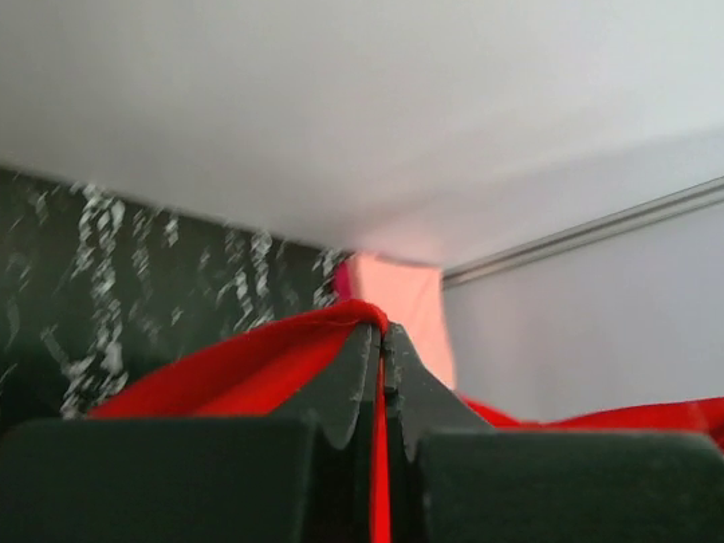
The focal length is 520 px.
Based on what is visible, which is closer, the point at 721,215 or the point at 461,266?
the point at 721,215

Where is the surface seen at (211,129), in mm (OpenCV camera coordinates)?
(-139, -132, 487)

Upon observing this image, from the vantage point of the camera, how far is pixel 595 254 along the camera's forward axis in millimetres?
855

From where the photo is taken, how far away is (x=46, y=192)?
532 millimetres

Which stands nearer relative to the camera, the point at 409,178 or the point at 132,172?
the point at 132,172

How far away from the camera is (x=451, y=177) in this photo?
25.15 inches

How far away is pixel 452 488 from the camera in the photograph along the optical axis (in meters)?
0.033

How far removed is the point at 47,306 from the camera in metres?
0.503

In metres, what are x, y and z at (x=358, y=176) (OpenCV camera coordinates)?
(-0.003, -0.111, 0.610)

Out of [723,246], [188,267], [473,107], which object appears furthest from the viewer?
[723,246]

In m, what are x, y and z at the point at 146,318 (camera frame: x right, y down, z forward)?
(-0.231, 0.050, 0.573)

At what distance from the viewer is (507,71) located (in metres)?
0.447

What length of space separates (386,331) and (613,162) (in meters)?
0.625

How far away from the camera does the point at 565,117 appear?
53.0 centimetres

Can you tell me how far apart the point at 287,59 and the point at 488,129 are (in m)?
0.233

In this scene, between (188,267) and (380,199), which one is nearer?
(188,267)

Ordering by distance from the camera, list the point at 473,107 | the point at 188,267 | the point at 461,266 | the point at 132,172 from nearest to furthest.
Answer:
1. the point at 473,107
2. the point at 132,172
3. the point at 188,267
4. the point at 461,266

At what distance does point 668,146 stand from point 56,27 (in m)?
0.637

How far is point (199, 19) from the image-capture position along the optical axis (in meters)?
0.360

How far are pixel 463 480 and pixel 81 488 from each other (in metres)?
0.023

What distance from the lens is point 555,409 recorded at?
865 millimetres

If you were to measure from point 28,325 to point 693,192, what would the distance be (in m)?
0.858

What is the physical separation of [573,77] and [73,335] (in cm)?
52.9
